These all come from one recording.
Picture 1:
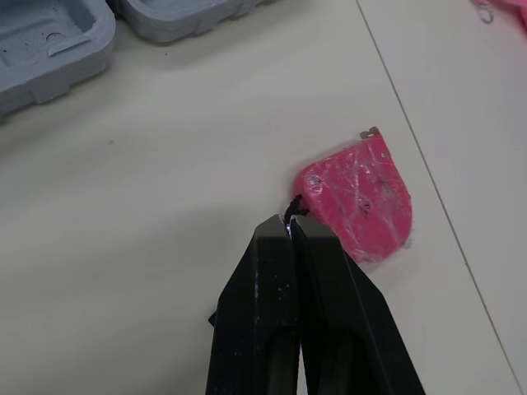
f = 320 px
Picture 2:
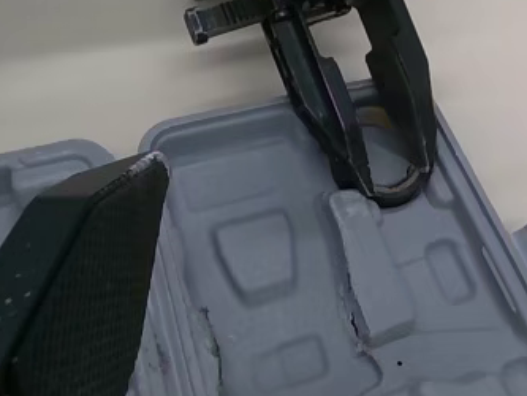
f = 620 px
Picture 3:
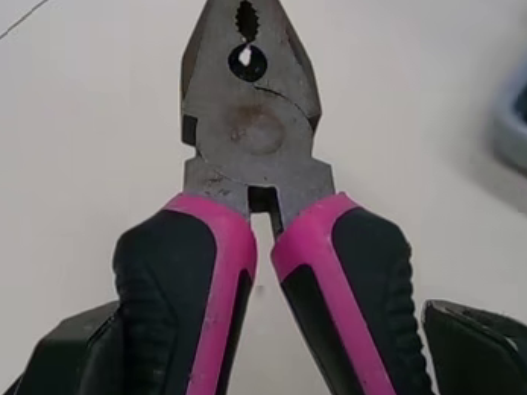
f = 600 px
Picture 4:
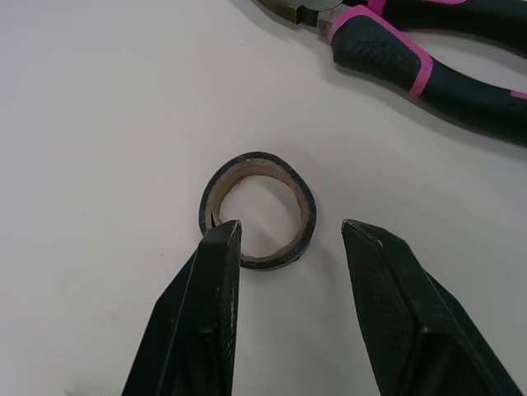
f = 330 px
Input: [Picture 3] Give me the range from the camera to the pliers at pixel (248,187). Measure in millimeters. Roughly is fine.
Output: around 109 millimetres
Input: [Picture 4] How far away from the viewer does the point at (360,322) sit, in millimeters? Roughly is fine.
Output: around 83 millimetres
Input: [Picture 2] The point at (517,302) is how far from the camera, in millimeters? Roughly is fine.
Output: around 215 millimetres
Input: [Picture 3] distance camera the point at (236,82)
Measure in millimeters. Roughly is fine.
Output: around 124 millimetres
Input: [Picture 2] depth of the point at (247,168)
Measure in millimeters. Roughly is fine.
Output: around 240 millimetres
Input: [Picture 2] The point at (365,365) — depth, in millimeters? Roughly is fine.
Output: around 211 millimetres
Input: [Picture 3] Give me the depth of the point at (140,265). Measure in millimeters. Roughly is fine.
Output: around 89 millimetres
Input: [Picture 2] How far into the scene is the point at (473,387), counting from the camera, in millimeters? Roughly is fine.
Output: around 201 millimetres
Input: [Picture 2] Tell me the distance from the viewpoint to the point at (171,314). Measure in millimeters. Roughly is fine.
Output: around 203 millimetres
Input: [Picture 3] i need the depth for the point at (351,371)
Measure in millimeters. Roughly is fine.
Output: around 77 millimetres
